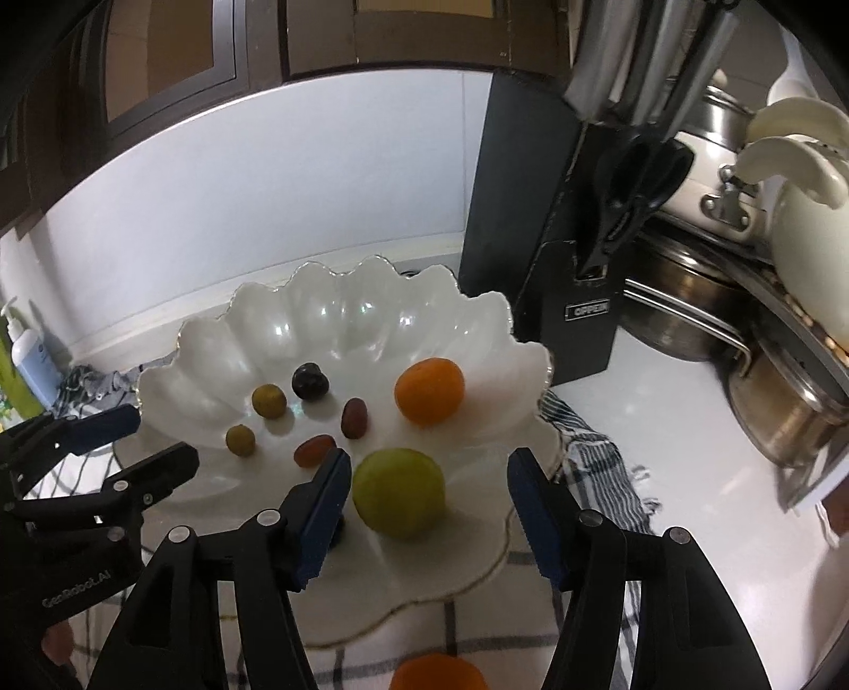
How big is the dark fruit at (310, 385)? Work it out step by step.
Real size ≈ 2.8 cm
Edge pixels: (297, 368), (320, 398)
Size in pixels = √((320 - 297)² + (398 - 368)²) = 38 px
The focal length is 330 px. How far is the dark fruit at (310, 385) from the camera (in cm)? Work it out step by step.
Distance from the camera = focal length · real size / size in pixels = 330 · 2.8 / 38 = 24.3 cm
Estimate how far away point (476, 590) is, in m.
0.146
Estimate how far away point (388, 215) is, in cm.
31.5
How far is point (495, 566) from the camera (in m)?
0.097
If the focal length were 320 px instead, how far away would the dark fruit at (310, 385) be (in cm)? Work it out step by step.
Distance from the camera = focal length · real size / size in pixels = 320 · 2.8 / 38 = 23.6 cm
